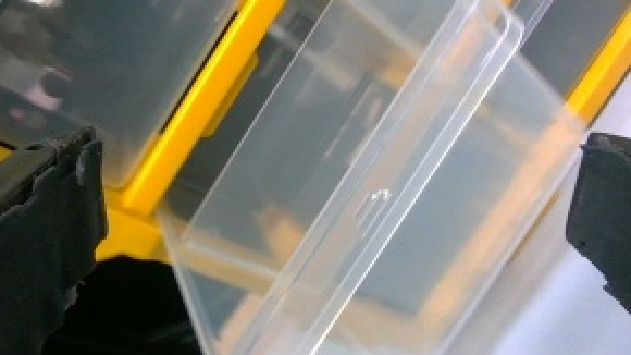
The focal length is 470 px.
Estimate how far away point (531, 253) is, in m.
0.27
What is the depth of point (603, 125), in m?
0.27
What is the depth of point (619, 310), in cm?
22.9
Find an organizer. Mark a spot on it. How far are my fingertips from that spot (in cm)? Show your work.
Where the fingertips would meet: pixel (331, 162), depth: about 11.4 cm
Organizer: pixel (340, 245), depth: about 11.4 cm
Forward = object depth - fingertip depth = 11.4 - 11.4 = 0.0 cm
Right of the fingertips: about 0.2 cm
Down from the fingertips: about 2.0 cm
Total distance = sqrt(forward^2 + right^2 + down^2) = sqrt(0.0^2 + 0.2^2 + 2.0^2) = 2.0 cm
